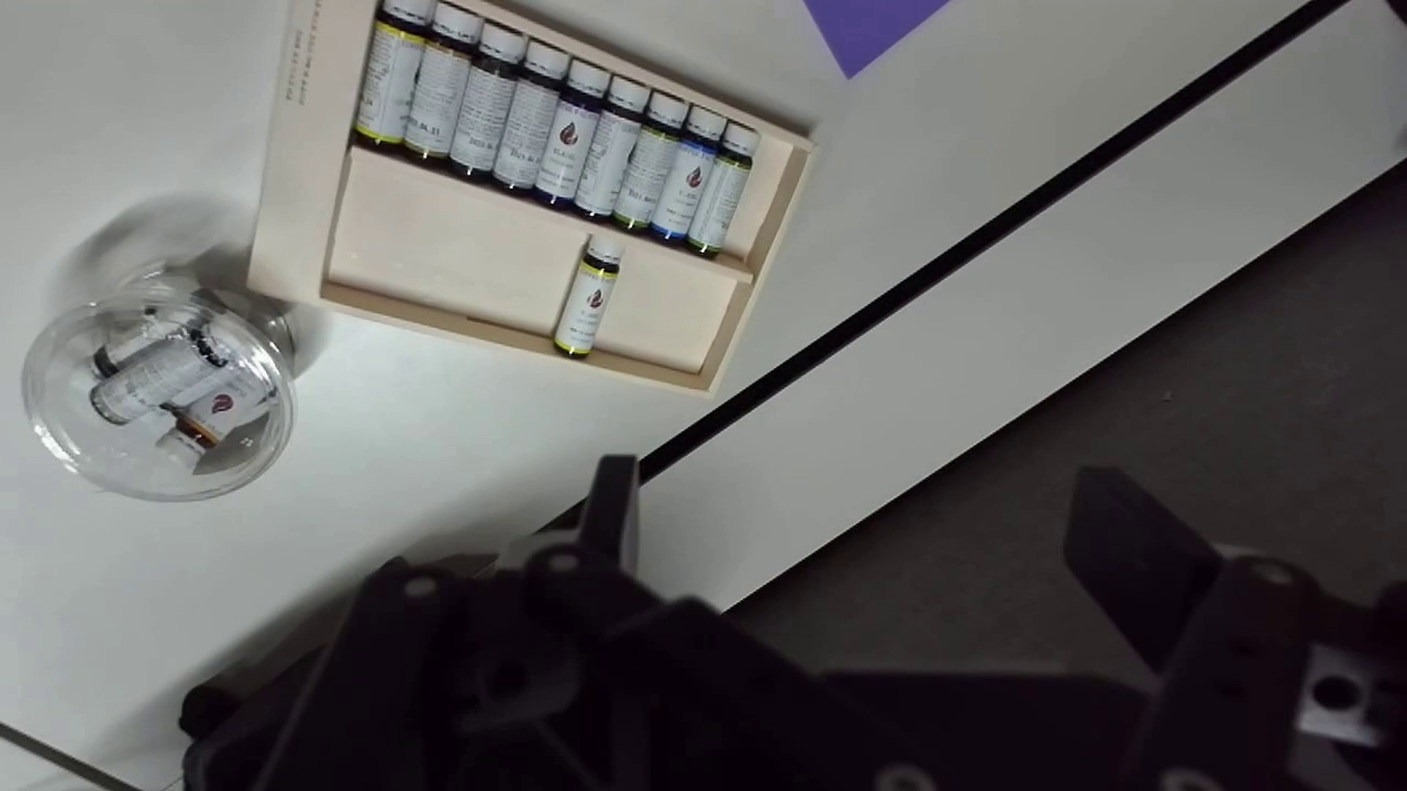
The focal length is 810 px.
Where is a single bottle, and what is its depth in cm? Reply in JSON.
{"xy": [586, 303], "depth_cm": 49.8}
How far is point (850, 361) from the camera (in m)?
0.592
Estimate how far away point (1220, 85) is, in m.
0.570
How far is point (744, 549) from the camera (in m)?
0.649
